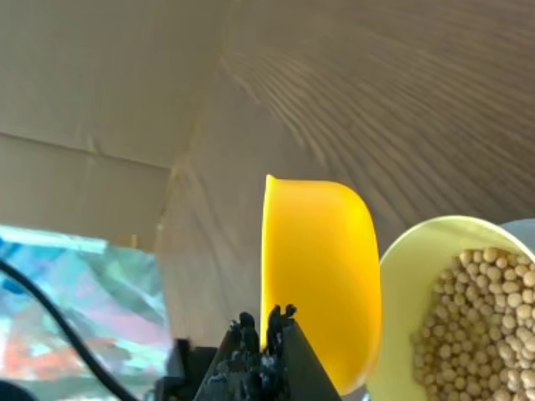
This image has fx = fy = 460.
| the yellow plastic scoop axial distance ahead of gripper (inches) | 1.1 |
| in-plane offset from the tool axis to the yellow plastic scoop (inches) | right: 0.7 and up: 0.5 |
